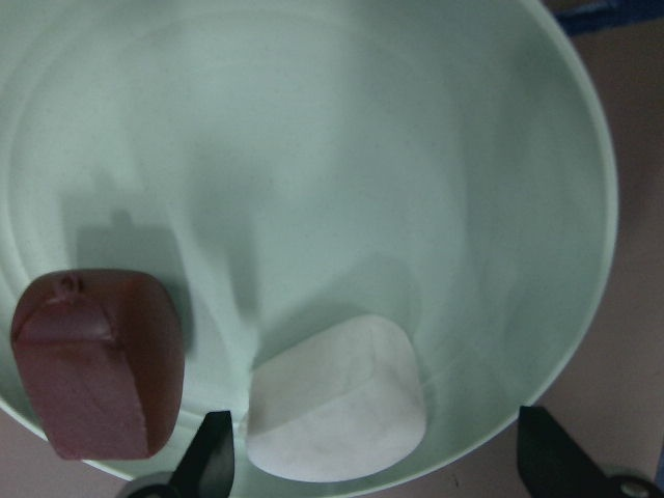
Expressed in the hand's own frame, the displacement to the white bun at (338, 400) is 1.1 centimetres left, 1.5 centimetres up and 1.7 centimetres back.
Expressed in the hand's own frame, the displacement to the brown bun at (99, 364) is 7.4 centimetres left, 3.1 centimetres up and 3.1 centimetres back.
